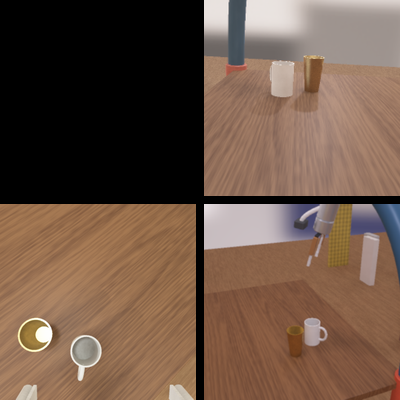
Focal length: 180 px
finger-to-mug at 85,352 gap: 0.36 meters
